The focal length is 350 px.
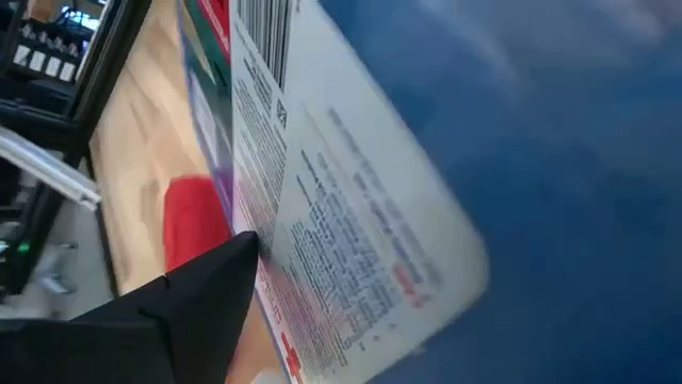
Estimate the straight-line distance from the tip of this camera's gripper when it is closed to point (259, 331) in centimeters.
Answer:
11.3

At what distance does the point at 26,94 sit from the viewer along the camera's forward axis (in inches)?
15.96

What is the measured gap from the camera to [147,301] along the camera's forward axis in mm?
62

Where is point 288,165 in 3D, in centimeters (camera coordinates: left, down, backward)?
(1.1, -0.6, -7.8)

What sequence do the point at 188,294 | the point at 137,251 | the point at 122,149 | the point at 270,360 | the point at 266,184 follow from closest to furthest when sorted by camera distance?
the point at 188,294 < the point at 266,184 < the point at 270,360 < the point at 137,251 < the point at 122,149

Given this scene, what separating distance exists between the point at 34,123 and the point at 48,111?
27 mm

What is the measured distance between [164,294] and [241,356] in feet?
0.498

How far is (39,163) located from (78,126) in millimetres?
66

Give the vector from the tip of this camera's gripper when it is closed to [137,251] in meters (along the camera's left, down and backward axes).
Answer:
(0.190, 0.035, -0.199)

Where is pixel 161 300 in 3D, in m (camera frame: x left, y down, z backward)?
(0.032, 0.020, -0.063)

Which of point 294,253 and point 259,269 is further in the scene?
point 259,269

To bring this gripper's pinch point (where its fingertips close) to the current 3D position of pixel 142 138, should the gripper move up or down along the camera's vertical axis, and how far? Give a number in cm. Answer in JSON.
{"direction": "up", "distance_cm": 7.2}

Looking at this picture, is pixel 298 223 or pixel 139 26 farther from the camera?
pixel 139 26

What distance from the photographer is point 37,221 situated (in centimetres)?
47.5

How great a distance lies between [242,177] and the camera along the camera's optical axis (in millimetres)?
101

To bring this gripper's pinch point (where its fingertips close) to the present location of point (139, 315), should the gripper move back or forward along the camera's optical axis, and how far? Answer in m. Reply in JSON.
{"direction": "back", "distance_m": 0.051}

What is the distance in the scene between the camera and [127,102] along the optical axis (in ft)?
1.301

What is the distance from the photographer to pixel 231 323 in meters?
0.085

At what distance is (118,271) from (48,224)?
25.2 cm

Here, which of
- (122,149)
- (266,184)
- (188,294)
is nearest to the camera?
(188,294)

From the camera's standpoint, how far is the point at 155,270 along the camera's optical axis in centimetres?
28.0

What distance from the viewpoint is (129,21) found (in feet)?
1.291

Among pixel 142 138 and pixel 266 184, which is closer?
pixel 266 184

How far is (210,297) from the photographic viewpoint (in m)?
0.073

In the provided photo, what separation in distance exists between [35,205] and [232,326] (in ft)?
1.766

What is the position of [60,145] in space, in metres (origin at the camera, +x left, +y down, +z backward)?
(0.337, -0.055, -0.416)

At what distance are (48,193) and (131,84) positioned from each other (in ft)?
0.655
